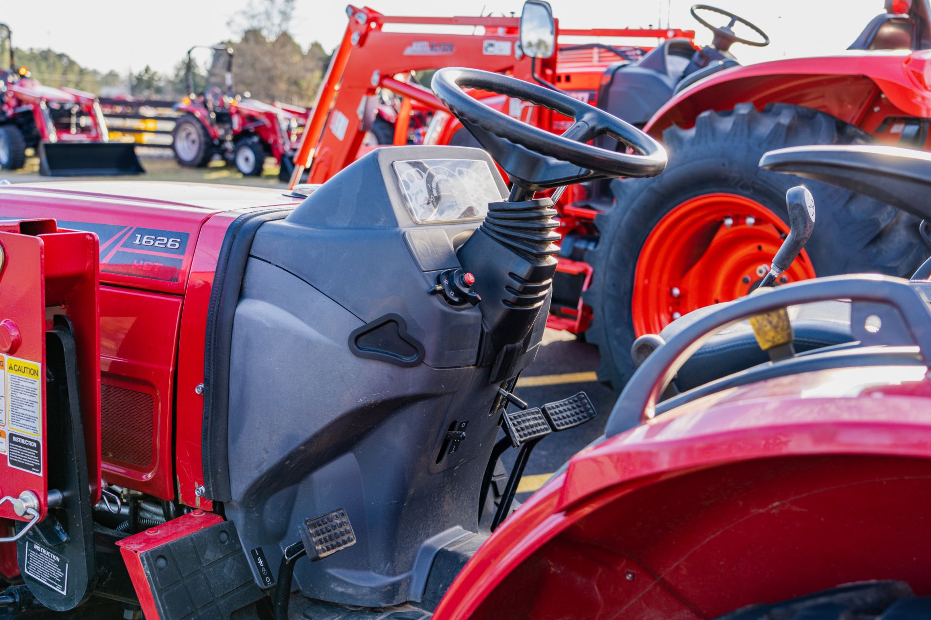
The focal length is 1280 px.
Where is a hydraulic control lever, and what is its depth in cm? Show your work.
Pixel: (795, 232)
Endpoints: (772, 286), (807, 190)
Size in the image = √((807 − 772)² + (286 − 190)²) = 102 px
True size ≈ 20.2 cm
Depth = focal length × true size ÷ size in the image = 1280 × 20.2 ÷ 102 = 253.5 cm
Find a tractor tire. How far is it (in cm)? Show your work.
Pixel: (737, 177)
Endpoints: (592, 263), (872, 140)
Size in the image = √((872 − 592)² + (263 − 140)²) = 306 px
True size ≈ 96.3 cm
Depth = focal length × true size ÷ size in the image = 1280 × 96.3 ÷ 306 = 402.8 cm
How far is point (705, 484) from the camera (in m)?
2.038
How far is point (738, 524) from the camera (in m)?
2.072
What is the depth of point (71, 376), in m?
2.646
